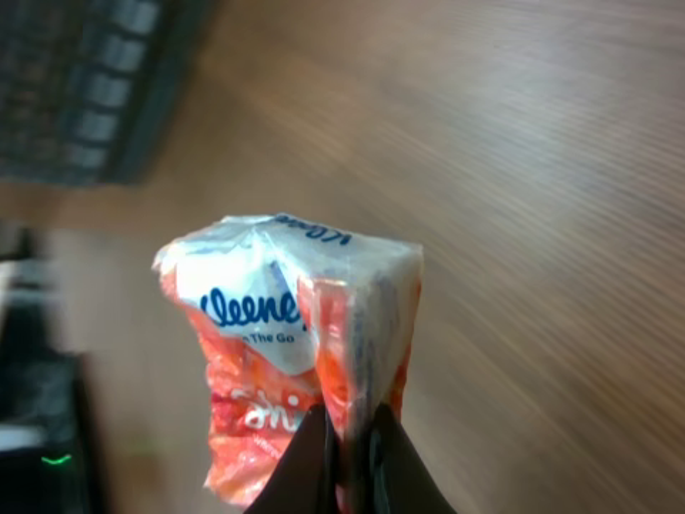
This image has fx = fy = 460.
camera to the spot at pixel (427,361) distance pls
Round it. 8 in
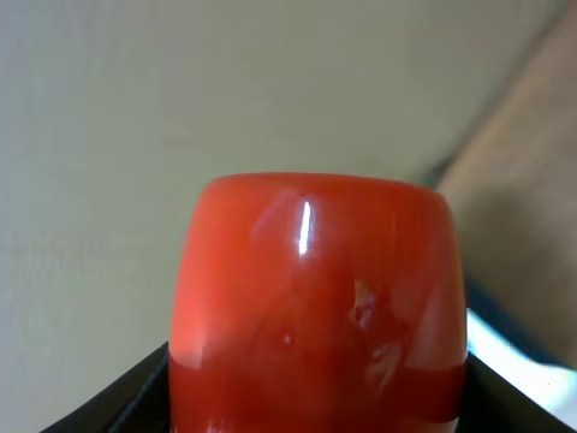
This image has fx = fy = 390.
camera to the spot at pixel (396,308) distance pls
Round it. 3 in
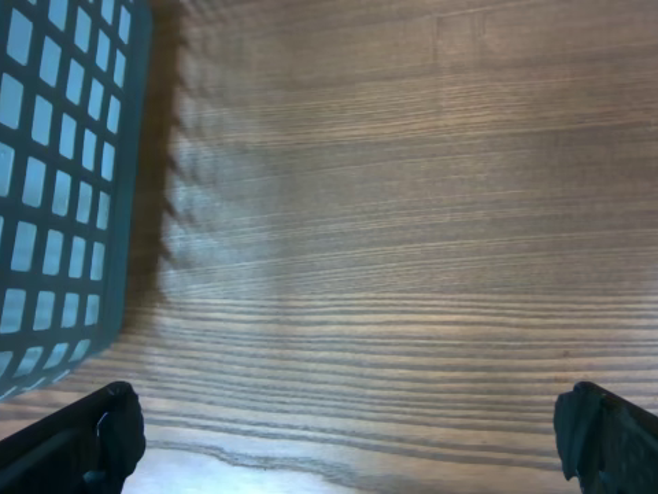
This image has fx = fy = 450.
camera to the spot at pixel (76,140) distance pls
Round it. 12 in
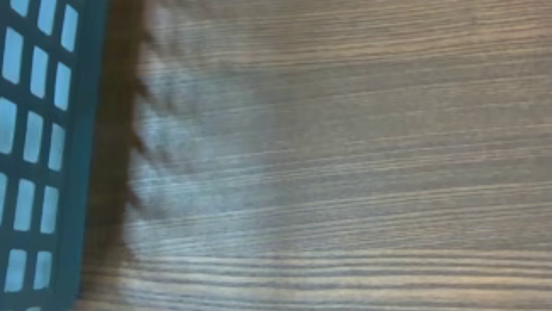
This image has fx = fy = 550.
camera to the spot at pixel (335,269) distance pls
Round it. 13 in
